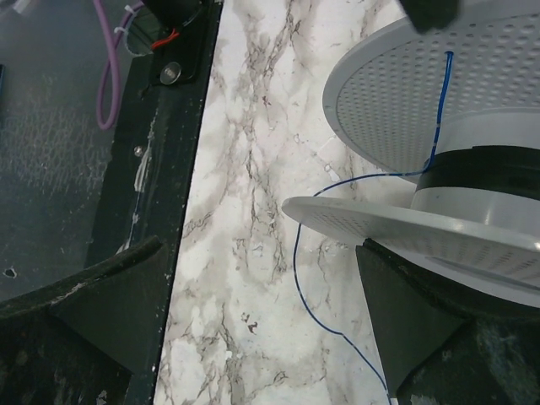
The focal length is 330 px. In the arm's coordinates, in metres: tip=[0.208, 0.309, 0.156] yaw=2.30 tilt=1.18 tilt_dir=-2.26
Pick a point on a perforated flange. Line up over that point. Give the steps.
Perforated flange: at (383, 88)
Going straight down, the gripper lands at: (326, 272)
Error right in the image ≈ 0.060 m
Error up in the image ≈ 0.061 m
Image right, in the arm's axes = (cos(yaw), sin(yaw)) = (cos(2.30), sin(2.30)) = (-0.666, 0.746)
Image up, in the arm's axes = (-sin(yaw), cos(yaw)) = (-0.746, -0.666)
Move = error right × image right + error up × image up = 0.060 × (-0.666, 0.746) + 0.061 × (-0.746, -0.666) = (-0.085, 0.004) m
Target = tip + move = (0.208, 0.309) + (-0.085, 0.004) = (0.123, 0.313) m
Length of the move = √((-0.085)² + 0.004²) = 0.085 m
Lined up before moving (within 0.02 m)? 0.085 ≥ 0.02, so no
